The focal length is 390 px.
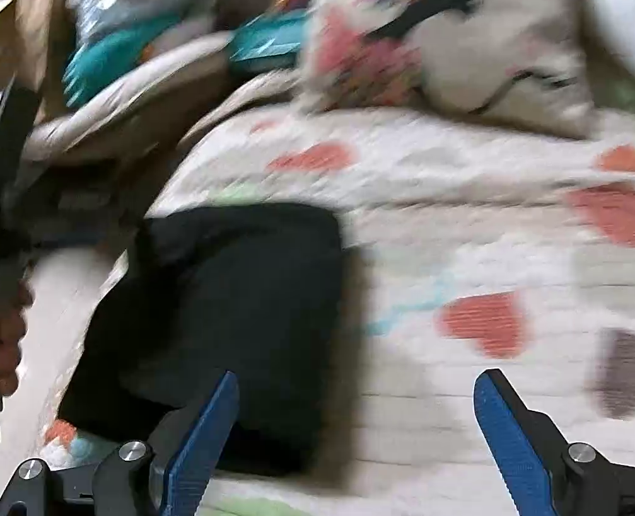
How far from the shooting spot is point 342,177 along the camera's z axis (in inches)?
14.35

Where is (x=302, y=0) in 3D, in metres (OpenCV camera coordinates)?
(-0.046, -0.556, 0.704)

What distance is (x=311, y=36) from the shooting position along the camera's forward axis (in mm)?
450

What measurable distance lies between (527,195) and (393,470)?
25.3 centimetres

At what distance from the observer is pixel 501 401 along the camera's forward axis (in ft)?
0.30

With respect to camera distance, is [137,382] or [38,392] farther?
[38,392]

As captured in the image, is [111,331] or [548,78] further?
[548,78]

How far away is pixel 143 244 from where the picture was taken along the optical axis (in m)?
0.28

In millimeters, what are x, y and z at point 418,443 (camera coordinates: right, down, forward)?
(55, 104, 195)

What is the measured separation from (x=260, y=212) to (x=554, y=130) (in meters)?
0.34

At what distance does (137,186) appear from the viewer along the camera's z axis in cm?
119.8

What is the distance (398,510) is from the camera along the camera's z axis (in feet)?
0.55

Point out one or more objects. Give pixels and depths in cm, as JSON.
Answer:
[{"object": "folded pants", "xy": [222, 327], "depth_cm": 22.4}, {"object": "bedspread", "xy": [487, 239], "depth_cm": 29.1}]

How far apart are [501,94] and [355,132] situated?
0.17 m

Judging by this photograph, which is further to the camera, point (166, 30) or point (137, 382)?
point (166, 30)

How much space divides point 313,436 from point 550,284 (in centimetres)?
19.9

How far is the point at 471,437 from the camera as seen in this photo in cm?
19.0

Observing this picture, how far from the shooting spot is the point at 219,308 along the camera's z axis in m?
0.23
